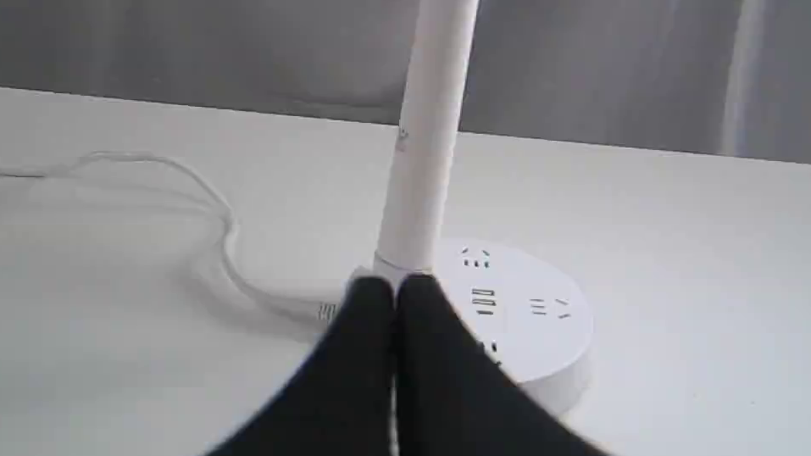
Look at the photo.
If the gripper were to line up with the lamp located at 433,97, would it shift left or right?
right
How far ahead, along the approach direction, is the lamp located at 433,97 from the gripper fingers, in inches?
about 10.7 in
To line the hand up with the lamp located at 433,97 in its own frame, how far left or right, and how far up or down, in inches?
right: 1.0 in and down: 1.6 in
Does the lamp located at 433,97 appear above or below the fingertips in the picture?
above
